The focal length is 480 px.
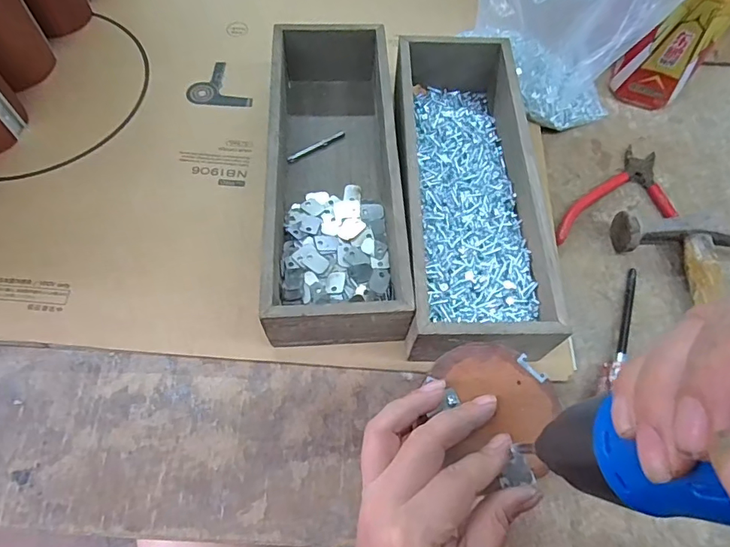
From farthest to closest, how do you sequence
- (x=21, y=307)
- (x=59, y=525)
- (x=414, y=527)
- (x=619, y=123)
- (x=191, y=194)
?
(x=619, y=123), (x=191, y=194), (x=21, y=307), (x=59, y=525), (x=414, y=527)

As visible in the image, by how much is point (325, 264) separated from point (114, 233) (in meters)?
0.180

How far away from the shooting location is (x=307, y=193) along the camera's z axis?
414mm

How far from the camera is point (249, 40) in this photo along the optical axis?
0.513 metres

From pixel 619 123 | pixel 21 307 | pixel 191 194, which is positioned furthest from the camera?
pixel 619 123

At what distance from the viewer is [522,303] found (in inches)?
13.38

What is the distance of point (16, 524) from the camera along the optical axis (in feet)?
1.015

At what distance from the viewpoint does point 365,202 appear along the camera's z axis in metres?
0.409

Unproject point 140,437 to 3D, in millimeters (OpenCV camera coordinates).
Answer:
(-159, 116, 337)

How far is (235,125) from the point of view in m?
0.455

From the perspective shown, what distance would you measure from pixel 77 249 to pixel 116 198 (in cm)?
5.7

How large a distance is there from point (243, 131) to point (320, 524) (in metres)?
0.342

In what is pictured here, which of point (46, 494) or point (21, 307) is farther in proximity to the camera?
point (21, 307)

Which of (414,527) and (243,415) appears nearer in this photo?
(414,527)

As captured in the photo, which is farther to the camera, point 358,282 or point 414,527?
point 358,282

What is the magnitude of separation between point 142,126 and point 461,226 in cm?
31.2

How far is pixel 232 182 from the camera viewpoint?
424 millimetres

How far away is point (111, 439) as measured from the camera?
335mm

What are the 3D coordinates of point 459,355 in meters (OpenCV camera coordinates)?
(0.054, 0.047, 0.273)

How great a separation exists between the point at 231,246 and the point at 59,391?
16.4 centimetres

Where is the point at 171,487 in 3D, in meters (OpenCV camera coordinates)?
(-0.131, 0.145, 0.323)

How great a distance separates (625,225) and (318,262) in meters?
0.258

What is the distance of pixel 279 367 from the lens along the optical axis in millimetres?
364
